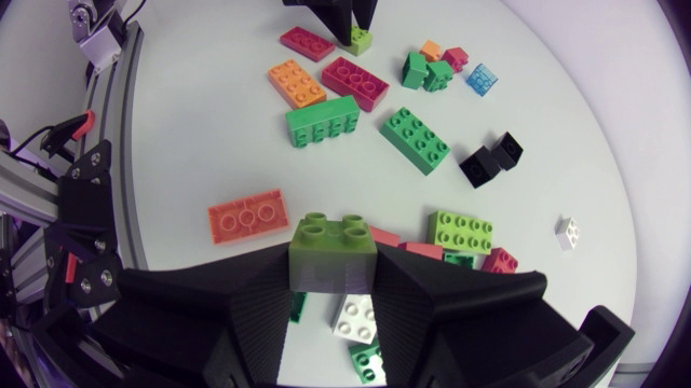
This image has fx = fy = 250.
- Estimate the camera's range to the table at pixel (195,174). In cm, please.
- Maybe 20.8 cm.
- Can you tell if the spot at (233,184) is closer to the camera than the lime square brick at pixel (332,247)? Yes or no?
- No
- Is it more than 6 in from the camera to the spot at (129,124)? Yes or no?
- Yes
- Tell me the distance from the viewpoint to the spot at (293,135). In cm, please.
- It's about 20.1 cm away.
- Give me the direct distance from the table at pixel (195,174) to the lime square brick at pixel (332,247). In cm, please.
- Straight line: 18.3 cm.
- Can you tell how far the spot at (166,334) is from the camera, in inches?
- The depth is 1.2 in.
